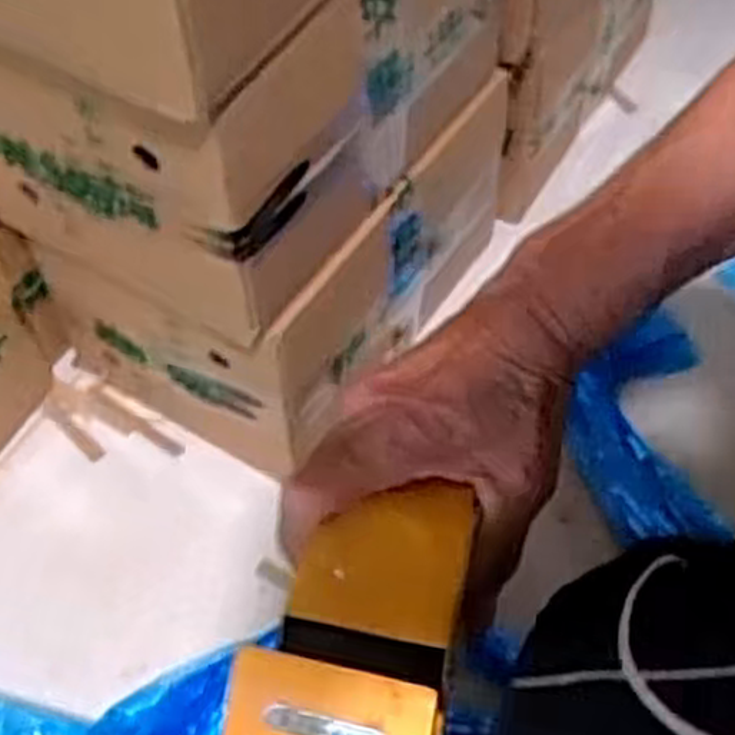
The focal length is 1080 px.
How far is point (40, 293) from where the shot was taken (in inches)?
30.63

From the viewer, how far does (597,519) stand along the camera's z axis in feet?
2.52

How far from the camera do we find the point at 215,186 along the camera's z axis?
0.54 m

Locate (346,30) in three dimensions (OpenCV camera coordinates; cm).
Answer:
(-1.1, -17.5, 56.1)

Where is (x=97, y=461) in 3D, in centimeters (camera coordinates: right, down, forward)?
(-20.0, 6.9, 80.2)

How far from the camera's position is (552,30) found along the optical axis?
0.80 metres

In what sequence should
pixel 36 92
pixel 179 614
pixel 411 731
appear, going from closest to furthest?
pixel 411 731, pixel 36 92, pixel 179 614

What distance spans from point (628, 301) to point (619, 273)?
1.1cm

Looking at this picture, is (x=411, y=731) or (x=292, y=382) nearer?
(x=411, y=731)

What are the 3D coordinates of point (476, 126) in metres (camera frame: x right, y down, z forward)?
(0.079, -0.174, 0.778)

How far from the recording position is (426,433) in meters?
0.39

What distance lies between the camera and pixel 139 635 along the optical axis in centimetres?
72.0

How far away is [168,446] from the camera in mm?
811

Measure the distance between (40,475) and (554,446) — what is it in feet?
1.65

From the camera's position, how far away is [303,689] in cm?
32.4

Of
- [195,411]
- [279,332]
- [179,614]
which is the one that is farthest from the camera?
[195,411]

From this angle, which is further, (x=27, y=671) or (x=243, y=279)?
(x=27, y=671)

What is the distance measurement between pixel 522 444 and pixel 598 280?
6.6cm

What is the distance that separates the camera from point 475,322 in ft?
1.35

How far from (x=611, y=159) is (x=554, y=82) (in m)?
0.17

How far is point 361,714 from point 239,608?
0.42 meters

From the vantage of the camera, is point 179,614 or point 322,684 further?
point 179,614

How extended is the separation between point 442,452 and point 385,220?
1.132 feet
